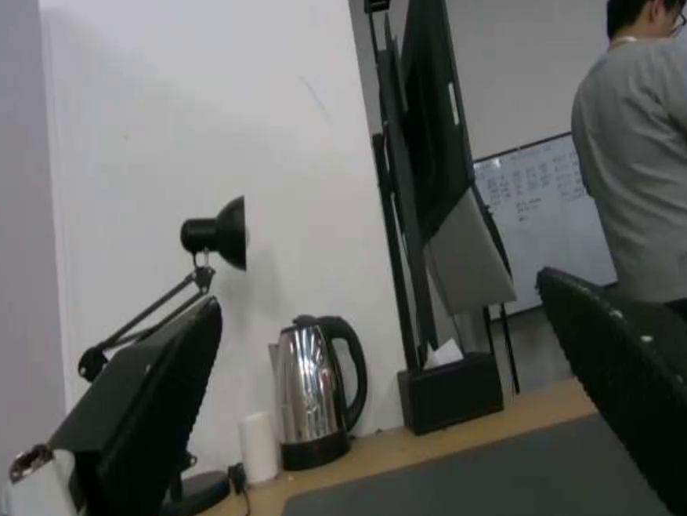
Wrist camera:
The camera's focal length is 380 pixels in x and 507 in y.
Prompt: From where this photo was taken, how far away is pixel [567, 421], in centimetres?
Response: The depth is 64.4 centimetres.

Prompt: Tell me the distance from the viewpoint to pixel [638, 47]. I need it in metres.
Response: That's 1.175 metres.

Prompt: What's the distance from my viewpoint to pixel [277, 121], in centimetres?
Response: I'd estimate 100.0 centimetres.

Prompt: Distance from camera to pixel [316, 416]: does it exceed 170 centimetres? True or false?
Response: False.

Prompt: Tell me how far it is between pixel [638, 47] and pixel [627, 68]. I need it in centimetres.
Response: About 5.7 centimetres apart.

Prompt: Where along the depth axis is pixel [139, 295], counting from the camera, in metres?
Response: It's roughly 0.970 metres from the lens.

